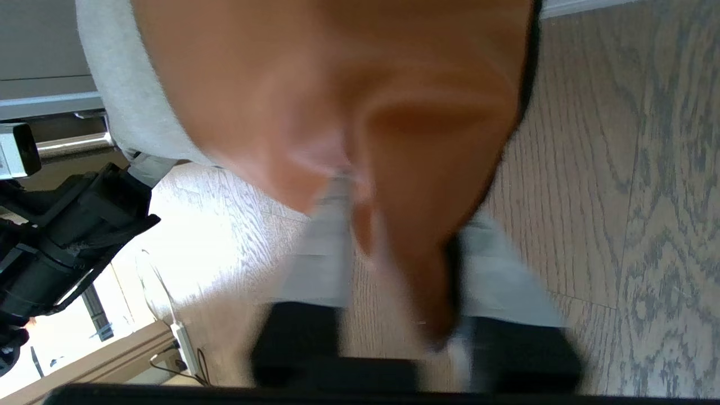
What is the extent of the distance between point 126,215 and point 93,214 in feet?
0.091

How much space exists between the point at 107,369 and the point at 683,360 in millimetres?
1708

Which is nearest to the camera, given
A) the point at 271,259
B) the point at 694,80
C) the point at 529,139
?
the point at 694,80

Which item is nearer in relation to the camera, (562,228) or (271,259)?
(562,228)

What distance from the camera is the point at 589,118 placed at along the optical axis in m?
0.246

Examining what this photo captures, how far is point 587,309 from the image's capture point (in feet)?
0.963

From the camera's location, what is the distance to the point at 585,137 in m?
0.251

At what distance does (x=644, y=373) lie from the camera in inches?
10.93

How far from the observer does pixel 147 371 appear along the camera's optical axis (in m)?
1.434

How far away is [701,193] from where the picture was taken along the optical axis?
0.218m

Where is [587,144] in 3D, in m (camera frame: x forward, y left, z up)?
(0.252, -0.158, 0.041)

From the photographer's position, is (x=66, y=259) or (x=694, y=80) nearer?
(x=694, y=80)

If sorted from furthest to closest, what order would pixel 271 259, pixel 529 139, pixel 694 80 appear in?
pixel 271 259 → pixel 529 139 → pixel 694 80

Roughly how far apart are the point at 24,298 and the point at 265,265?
37.6 cm

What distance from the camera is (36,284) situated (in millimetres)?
309

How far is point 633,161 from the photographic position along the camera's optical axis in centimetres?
23.7

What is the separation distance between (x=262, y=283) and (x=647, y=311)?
1.986ft

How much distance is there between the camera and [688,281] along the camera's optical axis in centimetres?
24.1

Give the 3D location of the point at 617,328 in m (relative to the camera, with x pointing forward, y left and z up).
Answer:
(0.282, -0.201, -0.098)

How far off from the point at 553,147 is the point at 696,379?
0.193 m

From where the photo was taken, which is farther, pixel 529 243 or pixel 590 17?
pixel 529 243

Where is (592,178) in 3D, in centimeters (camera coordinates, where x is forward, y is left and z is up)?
(25.7, -16.5, 1.8)

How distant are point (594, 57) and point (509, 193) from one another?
116 millimetres
